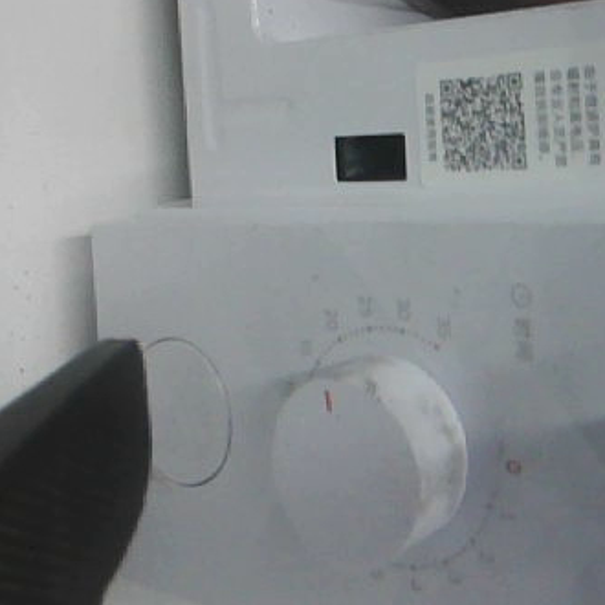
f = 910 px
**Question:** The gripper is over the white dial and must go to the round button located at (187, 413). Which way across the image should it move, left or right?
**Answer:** left

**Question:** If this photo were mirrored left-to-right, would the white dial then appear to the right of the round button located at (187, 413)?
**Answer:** no

